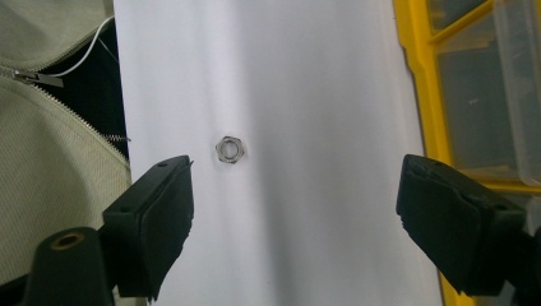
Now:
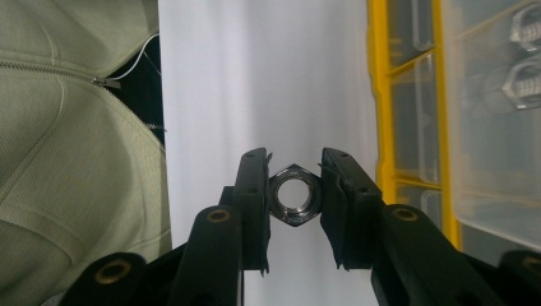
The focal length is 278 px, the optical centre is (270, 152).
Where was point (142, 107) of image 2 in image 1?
[98, 113]
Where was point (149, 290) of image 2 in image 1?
on the gripper
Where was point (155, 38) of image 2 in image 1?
[111, 21]
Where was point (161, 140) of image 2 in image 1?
[125, 155]
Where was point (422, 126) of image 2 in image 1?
[515, 98]
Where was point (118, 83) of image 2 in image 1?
[59, 80]
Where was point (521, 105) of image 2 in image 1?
out of view
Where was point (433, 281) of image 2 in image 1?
on the gripper
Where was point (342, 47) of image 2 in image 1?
[361, 14]
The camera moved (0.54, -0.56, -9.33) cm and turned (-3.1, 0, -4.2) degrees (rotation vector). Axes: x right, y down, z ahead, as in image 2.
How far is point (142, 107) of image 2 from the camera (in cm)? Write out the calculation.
Same point in image 1: (98, 113)
Lens distortion: small
Without the rotation = (98, 113) rotated by (3.1, 0, 4.2) degrees = (100, 85)
Parallax in x = 100 - 142 = -42 px
Pixels from centre = 100 - 270 = -170 px
Depth = (focal length · move right - pixels from centre · move ahead) / parallax = (278 · 0.54 - (-170) · (-9.33)) / (-42) = (150.12 - 1586.1) / (-42) = -1435.98 / (-42) = 34.2 cm
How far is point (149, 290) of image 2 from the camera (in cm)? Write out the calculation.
Same point in image 1: it moves with the camera, so can't triangulate
Estimated depth ≈ 6.2 cm
